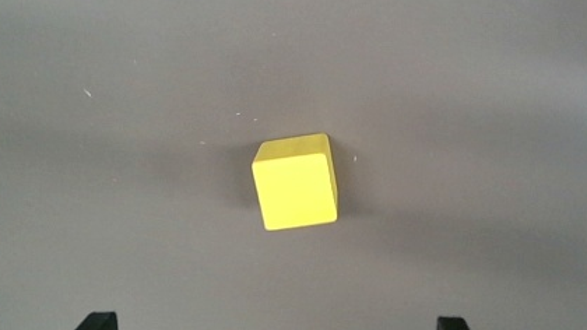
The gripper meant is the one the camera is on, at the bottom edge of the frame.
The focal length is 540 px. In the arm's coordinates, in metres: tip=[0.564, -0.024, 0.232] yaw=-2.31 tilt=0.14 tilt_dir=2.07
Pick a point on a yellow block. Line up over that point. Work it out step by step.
Yellow block: pixel (294, 175)
Going straight down, the gripper lands at: (311, 152)
Error right in the image ≈ -0.011 m
Error up in the image ≈ -0.014 m
Image right, in the arm's axes = (cos(yaw), sin(yaw)) = (cos(-2.31), sin(-2.31)) = (-0.674, -0.739)
Image up, in the arm's axes = (-sin(yaw), cos(yaw)) = (0.739, -0.674)
Move = error right · image right + error up · image up = -0.011 · (-0.674, -0.739) + (-0.014) · (0.739, -0.674) = (-0.003, 0.018) m
Target = tip + move = (0.564, -0.024) + (-0.003, 0.018) = (0.561, -0.006) m
Length of the move = √((-0.003)² + 0.018²) = 0.018 m
Already lined up (within 0.02 m)? 0.018 < 0.02, so yes
